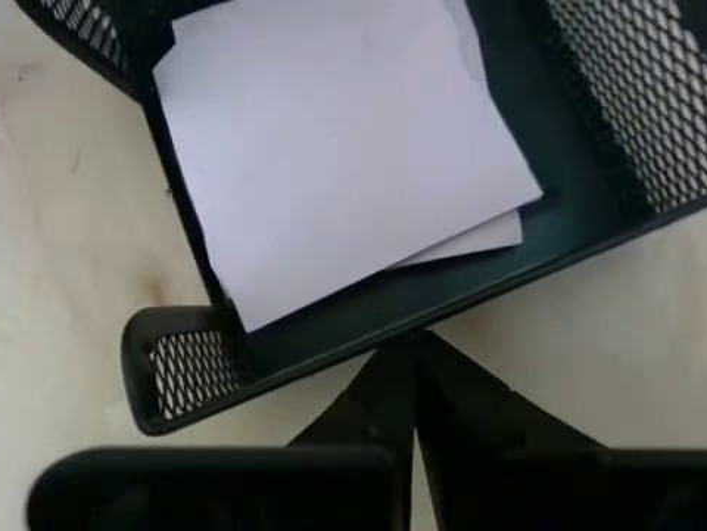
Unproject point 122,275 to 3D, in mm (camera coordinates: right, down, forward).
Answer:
(-64, 3, 133)

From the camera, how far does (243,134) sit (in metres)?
0.123

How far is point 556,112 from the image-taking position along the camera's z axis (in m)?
0.117

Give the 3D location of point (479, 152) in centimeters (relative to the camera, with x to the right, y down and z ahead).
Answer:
(3.0, -2.7, 11.4)

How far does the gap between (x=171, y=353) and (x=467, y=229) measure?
7.0cm

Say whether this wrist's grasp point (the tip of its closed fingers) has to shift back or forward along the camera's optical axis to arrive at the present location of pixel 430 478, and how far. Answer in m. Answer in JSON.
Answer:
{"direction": "back", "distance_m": 0.023}

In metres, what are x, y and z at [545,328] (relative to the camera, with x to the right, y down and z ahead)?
(0.046, 0.015, 0.114)

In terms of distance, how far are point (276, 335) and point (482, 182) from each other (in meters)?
0.063

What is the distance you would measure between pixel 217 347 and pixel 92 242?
57 mm

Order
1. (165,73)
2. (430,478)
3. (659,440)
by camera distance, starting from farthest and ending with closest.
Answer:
(165,73), (659,440), (430,478)

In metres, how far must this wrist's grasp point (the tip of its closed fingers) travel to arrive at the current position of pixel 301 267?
0.033

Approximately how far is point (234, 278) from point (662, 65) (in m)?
0.104

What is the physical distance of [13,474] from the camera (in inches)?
5.21

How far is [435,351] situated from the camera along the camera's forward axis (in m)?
0.091

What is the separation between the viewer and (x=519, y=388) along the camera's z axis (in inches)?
4.48

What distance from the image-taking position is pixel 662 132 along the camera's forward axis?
0.320ft

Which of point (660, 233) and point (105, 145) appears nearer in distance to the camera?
point (660, 233)

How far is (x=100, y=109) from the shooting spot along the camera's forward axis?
140 mm

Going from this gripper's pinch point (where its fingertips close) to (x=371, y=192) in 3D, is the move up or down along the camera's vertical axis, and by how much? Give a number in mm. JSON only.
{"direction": "up", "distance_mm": 37}

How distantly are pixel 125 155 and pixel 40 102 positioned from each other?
0.111 ft

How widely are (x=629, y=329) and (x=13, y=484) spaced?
167 millimetres

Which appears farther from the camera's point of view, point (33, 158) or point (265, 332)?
point (33, 158)

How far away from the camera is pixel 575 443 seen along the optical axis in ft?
0.187

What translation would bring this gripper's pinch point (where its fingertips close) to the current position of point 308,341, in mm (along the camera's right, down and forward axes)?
(-24, 0, 10)

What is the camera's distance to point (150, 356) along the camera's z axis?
8.6 centimetres

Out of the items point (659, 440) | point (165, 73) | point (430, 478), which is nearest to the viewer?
point (430, 478)
